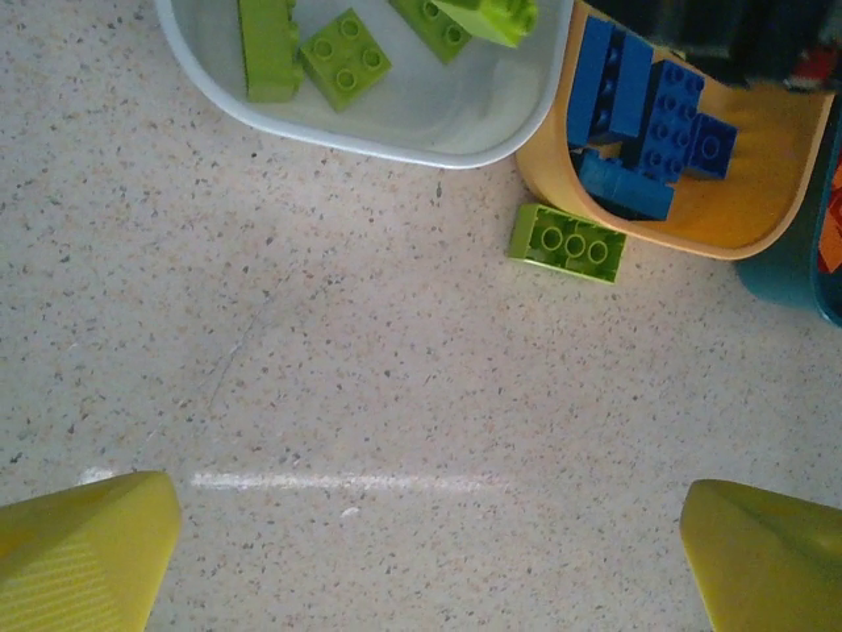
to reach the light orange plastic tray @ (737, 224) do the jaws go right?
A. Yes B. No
A.
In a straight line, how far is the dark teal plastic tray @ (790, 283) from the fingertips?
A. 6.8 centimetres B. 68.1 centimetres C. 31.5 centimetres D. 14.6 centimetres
C.
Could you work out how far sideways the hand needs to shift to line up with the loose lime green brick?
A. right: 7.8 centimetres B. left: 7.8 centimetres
A.
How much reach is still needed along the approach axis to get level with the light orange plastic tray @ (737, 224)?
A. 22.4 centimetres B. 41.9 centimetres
A.
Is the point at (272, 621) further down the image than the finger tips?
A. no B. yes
B.
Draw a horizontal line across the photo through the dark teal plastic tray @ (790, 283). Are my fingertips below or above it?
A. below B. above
A.
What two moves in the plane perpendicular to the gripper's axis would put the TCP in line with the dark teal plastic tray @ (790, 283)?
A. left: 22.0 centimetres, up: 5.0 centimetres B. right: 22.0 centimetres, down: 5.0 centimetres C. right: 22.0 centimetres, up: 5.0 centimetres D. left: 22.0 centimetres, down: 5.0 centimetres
B.
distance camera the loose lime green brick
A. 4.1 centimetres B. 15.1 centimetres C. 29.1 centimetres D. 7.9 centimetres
C.
